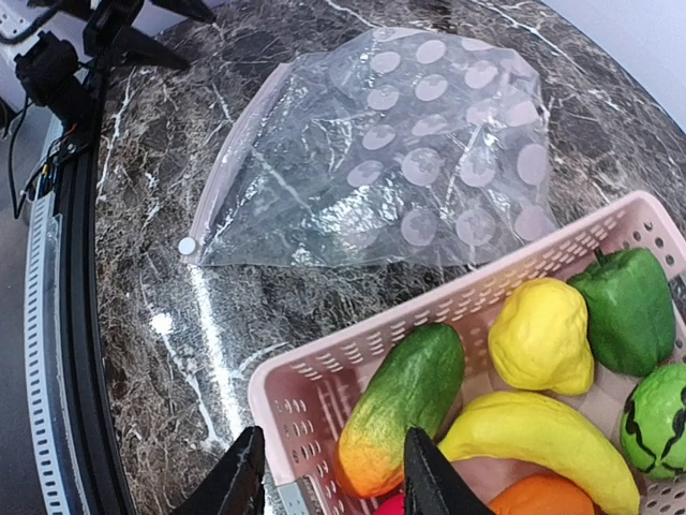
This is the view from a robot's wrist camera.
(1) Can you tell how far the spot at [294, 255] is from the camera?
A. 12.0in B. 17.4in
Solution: A.
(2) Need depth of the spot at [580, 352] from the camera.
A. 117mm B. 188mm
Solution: B.
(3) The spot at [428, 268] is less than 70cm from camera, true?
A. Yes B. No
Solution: A.
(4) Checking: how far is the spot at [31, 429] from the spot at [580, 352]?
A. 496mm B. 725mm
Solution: A.
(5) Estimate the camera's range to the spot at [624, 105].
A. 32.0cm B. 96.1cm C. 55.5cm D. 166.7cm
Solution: A.
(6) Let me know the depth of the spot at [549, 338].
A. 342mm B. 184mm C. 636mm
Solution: B.
